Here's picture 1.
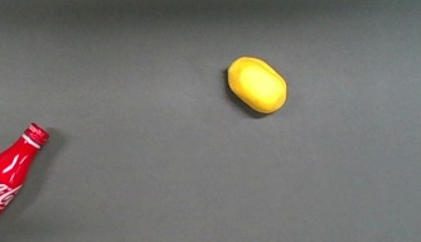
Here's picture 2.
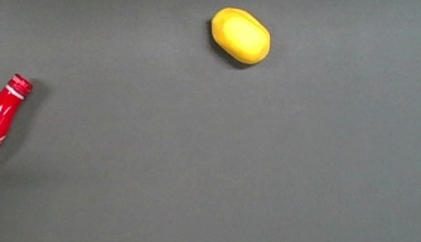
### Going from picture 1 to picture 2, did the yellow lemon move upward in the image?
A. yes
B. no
A

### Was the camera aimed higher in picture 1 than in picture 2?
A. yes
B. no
A

